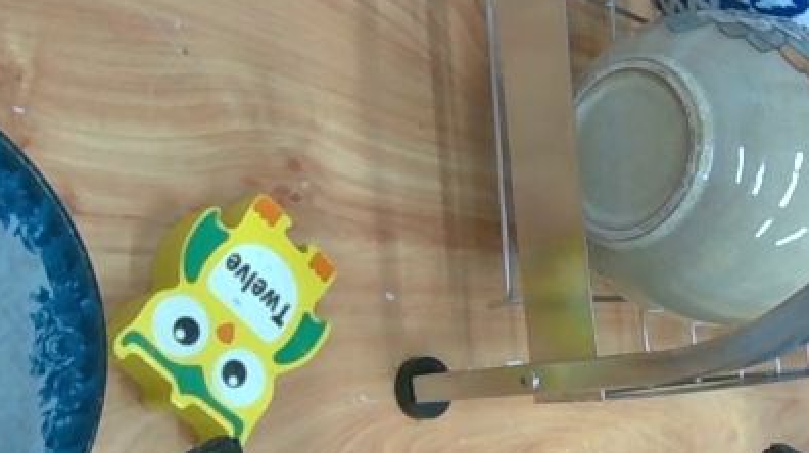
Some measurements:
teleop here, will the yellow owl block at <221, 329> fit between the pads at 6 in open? Yep.
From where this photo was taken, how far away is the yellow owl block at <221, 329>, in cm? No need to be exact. 25 cm, roughly.
